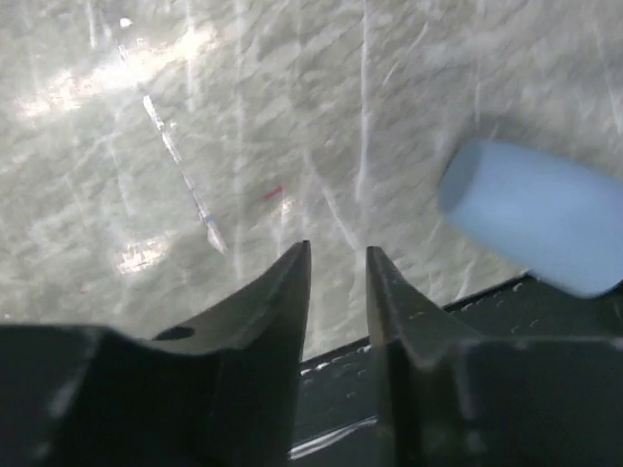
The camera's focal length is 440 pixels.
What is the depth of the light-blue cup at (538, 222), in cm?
25.3
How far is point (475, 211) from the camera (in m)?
0.245
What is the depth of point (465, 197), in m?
0.246
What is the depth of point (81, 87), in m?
0.255
